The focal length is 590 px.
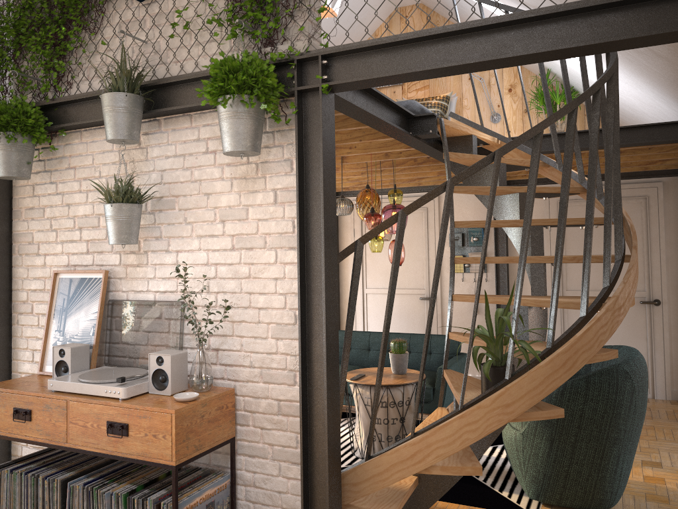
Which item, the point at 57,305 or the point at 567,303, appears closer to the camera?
the point at 567,303

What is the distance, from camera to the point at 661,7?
2.09 meters

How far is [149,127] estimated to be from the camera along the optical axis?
3165 mm

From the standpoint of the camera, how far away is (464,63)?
2.34 meters

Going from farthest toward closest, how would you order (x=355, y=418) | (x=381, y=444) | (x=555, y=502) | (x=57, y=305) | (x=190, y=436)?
(x=355, y=418)
(x=381, y=444)
(x=555, y=502)
(x=57, y=305)
(x=190, y=436)

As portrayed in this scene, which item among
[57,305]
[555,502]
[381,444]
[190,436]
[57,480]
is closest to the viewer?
[190,436]

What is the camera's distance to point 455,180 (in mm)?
2681

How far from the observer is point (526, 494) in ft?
12.3

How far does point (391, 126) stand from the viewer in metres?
3.48

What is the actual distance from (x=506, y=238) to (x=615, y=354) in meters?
4.09

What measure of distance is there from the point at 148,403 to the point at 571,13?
2.36 m

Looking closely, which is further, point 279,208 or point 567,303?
point 567,303

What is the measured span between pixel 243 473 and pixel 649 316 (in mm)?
5113

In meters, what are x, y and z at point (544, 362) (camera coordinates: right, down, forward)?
(0.92, 0.59, 2.61)

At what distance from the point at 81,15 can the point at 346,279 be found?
509 centimetres

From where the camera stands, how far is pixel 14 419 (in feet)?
9.46

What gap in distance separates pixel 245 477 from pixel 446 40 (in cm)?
221

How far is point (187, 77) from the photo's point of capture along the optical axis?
2939 mm

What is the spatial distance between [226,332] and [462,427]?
47.5 inches

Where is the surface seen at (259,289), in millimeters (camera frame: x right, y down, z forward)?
(-382, 288, 2835)

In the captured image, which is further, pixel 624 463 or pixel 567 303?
pixel 624 463

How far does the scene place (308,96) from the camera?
2703 millimetres

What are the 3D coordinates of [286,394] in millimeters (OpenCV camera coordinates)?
(-247, 771, 2754)
